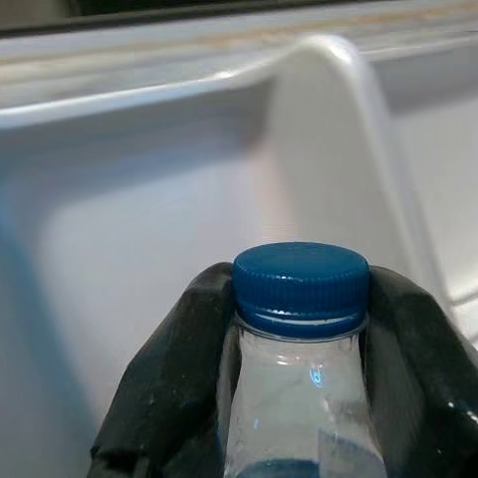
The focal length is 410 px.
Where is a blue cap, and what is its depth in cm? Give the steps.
Pixel: (302, 282)
Opposite edges: (234, 290), (368, 290)
Size in pixels = 368 − 234 = 134 px
Real size ≈ 2.7 cm
Depth = focal length × real size / size in pixels = 410 × 2.7 / 134 = 8.3 cm
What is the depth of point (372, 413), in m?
0.084
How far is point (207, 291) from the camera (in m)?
0.077
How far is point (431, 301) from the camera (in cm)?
7.9
